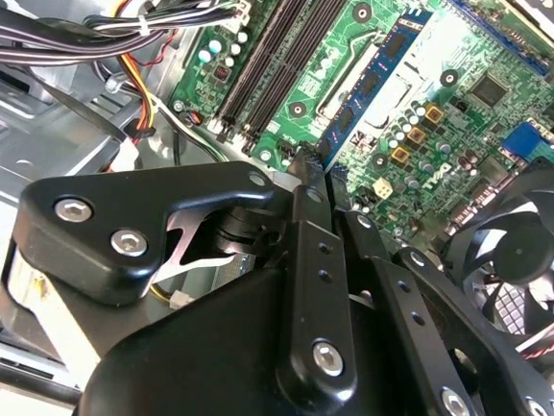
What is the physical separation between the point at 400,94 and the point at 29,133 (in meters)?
0.219

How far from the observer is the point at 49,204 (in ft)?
0.243

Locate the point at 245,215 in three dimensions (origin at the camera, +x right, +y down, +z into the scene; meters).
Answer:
(-0.009, 0.002, 0.110)

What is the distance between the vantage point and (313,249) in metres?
0.092

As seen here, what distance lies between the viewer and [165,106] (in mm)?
274

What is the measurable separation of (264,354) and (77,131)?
179 millimetres

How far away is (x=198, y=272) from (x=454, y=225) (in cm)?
21.6

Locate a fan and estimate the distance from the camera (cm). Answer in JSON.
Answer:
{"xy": [528, 250], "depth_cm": 20.6}

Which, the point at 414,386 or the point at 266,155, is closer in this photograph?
the point at 414,386

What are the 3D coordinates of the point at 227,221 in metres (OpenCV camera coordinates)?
(-0.014, 0.004, 0.110)

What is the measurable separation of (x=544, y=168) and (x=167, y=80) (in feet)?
0.819

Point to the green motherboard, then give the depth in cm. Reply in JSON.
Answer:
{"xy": [461, 126], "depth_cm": 27.0}

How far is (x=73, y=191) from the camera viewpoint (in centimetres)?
7.9

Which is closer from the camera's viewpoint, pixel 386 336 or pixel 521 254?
pixel 386 336

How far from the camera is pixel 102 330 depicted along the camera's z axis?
0.068m

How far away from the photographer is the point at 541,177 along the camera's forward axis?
0.220 meters

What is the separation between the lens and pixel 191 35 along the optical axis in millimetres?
249

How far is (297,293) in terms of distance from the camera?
7.6 centimetres

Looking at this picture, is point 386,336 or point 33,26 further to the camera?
point 33,26
